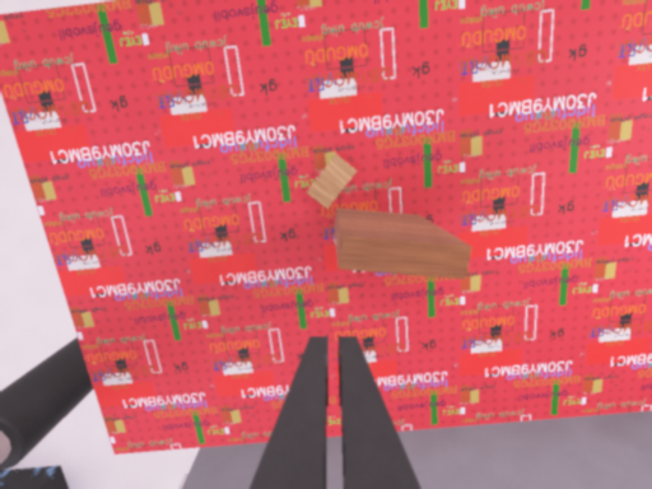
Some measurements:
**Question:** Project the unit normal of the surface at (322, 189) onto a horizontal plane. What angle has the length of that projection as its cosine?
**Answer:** 90°

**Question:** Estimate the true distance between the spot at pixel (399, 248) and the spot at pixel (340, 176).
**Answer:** 5.7in

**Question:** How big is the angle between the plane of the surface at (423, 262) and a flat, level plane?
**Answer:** 0°

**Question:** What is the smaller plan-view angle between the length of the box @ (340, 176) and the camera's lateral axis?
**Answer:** 52°

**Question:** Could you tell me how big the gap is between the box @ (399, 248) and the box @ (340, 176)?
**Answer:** 0.3in

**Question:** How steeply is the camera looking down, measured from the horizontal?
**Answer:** 76°

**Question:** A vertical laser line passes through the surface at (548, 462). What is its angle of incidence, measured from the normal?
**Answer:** 90°

